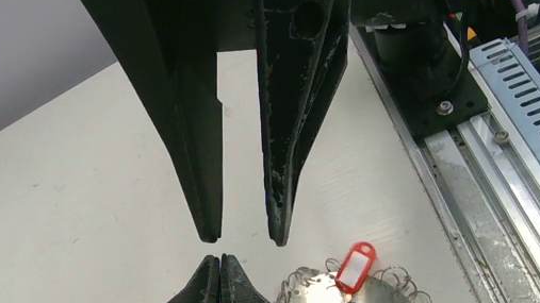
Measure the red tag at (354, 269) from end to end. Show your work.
True span ≈ 5.0 cm
Edge pixels: (343, 291), (369, 242)
Span in the image = √((369 − 343)² + (291 − 242)²) = 55 px
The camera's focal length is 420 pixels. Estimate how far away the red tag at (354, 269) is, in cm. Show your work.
Distance = focal length × true span / span in the image = 420 × 5.0 / 55 = 38.2 cm
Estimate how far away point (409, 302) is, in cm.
35.1
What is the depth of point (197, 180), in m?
0.141
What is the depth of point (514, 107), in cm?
37.3
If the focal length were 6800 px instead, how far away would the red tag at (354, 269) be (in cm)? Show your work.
Distance = focal length × true span / span in the image = 6800 × 5.0 / 55 = 618.2 cm
